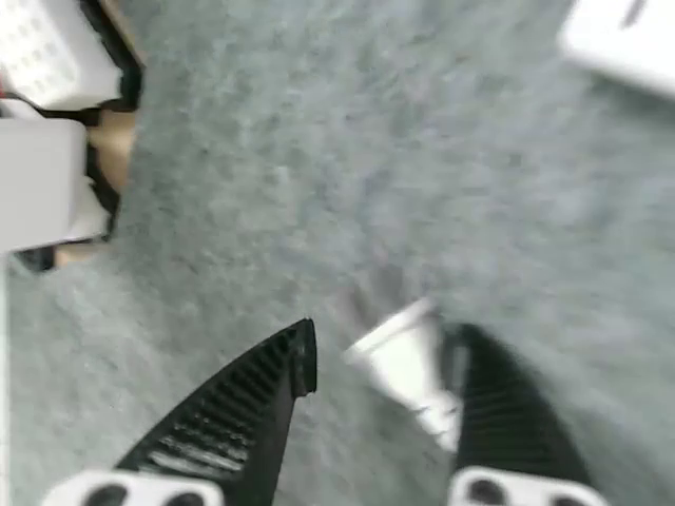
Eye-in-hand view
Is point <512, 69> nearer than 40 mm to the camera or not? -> No.
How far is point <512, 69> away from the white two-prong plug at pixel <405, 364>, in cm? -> 7.6 cm.
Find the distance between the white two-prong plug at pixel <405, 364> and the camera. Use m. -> 0.127 m.
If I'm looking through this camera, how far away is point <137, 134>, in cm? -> 16.4 cm.
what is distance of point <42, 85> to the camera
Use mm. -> 172 mm.
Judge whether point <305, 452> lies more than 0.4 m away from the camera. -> No.
